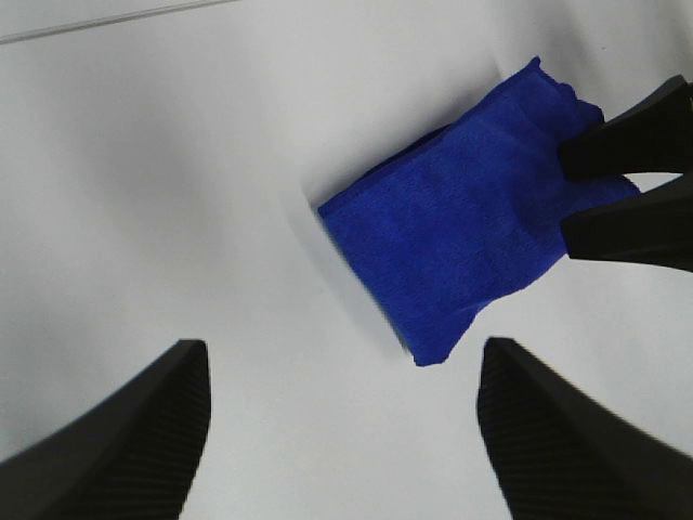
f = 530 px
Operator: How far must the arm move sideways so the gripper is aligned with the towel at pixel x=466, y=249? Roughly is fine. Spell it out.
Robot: Right seven centimetres
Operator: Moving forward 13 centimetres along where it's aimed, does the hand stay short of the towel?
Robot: Yes
